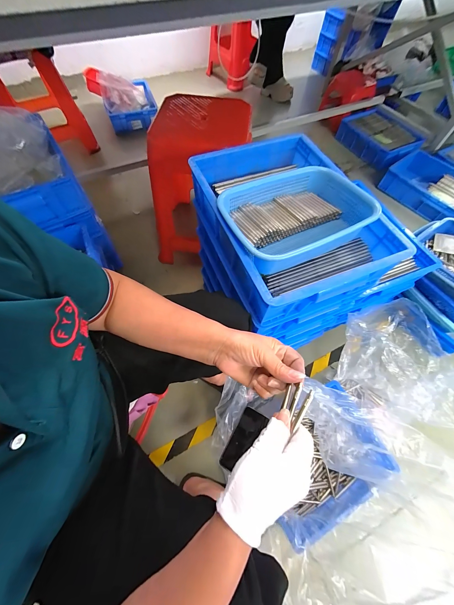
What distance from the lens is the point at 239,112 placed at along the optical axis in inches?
28.66

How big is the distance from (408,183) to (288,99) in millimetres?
1123

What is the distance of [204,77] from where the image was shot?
5.905ft

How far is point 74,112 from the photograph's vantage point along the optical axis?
1111 millimetres

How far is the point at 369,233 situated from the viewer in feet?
1.537

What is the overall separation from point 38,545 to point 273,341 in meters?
0.302

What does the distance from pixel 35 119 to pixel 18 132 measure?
0.064m

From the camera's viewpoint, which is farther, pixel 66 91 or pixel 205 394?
pixel 66 91

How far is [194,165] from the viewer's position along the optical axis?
511mm

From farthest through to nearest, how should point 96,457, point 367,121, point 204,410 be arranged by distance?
point 367,121 > point 204,410 > point 96,457

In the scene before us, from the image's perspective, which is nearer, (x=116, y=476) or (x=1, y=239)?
(x=1, y=239)

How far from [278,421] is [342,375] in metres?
0.605

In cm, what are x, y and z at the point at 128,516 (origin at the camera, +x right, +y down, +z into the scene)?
(-14.6, 31.6, 32.7)

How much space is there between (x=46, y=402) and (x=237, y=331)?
22.1 cm

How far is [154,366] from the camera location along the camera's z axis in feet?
1.281

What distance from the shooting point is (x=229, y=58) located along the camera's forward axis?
1.494m

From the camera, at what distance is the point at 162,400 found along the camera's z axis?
728 mm

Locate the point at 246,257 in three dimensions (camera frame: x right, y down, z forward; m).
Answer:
(0.033, -0.078, 0.399)

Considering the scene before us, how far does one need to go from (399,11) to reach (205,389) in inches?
92.60

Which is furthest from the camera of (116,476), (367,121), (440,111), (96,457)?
(440,111)

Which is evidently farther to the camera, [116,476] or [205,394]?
[205,394]

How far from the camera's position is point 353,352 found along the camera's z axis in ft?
2.516

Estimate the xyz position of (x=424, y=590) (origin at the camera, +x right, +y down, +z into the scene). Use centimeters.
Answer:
(33.8, 49.5, 39.1)
